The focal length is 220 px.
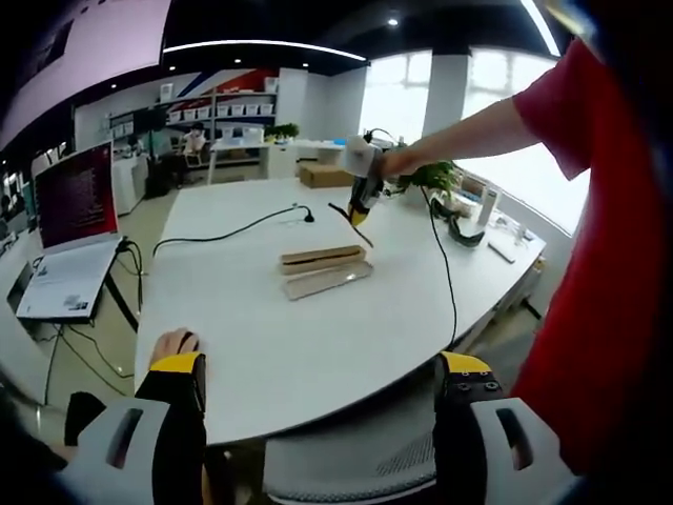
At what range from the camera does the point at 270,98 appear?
459.4 centimetres

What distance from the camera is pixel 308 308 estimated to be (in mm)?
454

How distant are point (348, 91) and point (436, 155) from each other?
557.3 centimetres

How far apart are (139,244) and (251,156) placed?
362.8cm

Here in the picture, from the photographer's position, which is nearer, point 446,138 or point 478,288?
point 446,138

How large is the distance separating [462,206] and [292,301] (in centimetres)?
109.9

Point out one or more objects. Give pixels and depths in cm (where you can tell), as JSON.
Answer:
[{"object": "red sleeve", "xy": [563, 110]}, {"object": "cardboard box", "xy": [327, 175], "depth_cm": 115.2}, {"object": "black cable", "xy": [226, 235]}, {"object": "laptop", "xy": [74, 237]}, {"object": "spoon", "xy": [347, 218]}, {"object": "case", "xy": [321, 257], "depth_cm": 59.3}]

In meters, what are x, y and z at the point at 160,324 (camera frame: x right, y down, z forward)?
(-0.347, 0.142, 0.342)

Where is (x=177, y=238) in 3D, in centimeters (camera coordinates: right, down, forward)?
(-50.3, -5.5, 60.7)

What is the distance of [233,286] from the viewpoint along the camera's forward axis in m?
0.47

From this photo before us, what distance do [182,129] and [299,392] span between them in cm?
619.5

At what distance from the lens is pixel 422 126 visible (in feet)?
9.38

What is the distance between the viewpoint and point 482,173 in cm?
212.9

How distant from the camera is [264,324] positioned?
0.40m

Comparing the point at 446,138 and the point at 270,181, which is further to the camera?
the point at 270,181

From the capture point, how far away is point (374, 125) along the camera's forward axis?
388.2cm

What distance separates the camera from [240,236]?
0.66 meters

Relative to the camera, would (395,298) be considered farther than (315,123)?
No
